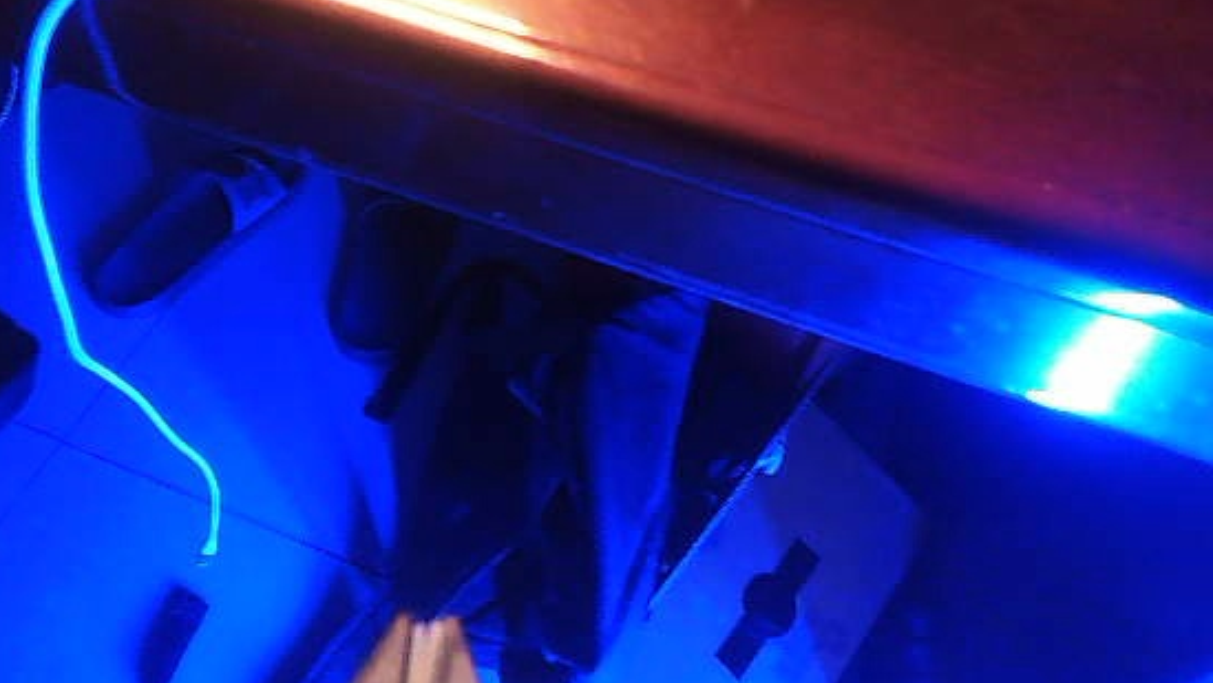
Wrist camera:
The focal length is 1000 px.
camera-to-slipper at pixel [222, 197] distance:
121.1 cm.
